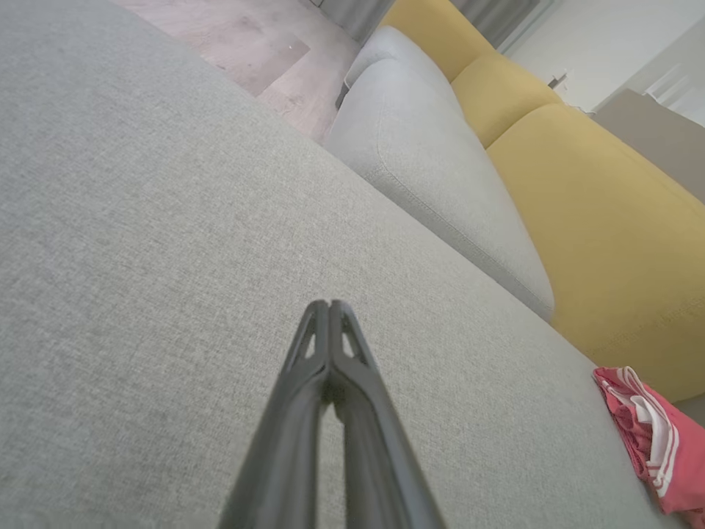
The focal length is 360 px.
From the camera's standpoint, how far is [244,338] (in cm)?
17.6

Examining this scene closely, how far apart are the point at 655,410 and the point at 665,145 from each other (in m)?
1.296

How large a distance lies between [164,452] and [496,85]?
2.204 m

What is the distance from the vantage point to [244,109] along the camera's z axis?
34.2 centimetres

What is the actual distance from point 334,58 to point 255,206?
8.215 feet

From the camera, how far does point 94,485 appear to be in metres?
0.109

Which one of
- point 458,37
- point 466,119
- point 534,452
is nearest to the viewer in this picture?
point 534,452

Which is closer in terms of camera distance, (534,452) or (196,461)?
(196,461)

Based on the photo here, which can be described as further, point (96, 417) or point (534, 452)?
point (534, 452)

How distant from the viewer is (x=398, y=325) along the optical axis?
0.859 feet

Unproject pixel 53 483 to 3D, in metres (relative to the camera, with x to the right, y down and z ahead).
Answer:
(-0.098, 0.072, 0.103)

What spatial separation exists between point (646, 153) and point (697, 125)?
0.158m

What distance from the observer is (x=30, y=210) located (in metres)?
0.146

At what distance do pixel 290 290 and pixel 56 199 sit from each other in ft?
0.413

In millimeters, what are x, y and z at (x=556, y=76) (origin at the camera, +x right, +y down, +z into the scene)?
(1196, -1109, 2193)

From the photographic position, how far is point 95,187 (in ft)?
0.570

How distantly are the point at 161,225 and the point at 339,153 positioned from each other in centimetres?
61.5

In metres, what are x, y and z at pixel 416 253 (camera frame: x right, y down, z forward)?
(0.064, -0.010, 0.365)

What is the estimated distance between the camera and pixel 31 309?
0.410ft

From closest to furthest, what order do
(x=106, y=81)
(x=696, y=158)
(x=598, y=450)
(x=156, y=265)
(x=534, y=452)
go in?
(x=156, y=265) → (x=106, y=81) → (x=534, y=452) → (x=598, y=450) → (x=696, y=158)

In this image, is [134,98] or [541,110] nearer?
[134,98]

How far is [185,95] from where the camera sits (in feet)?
0.929

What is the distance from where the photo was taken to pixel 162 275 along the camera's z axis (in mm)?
168
